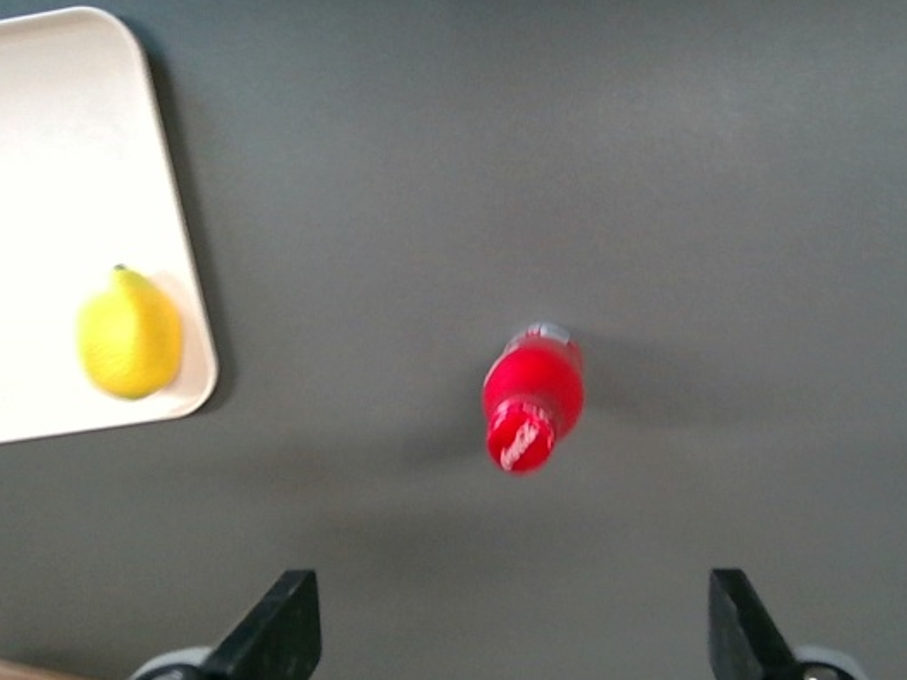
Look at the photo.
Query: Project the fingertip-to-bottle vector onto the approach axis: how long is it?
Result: Approx. 5.4 in
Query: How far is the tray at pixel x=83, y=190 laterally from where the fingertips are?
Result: Left by 11.6 in
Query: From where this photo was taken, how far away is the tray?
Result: Approx. 16.9 in
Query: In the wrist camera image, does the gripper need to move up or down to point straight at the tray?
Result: Up
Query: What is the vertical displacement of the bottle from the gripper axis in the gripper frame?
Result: Up by 0.8 in
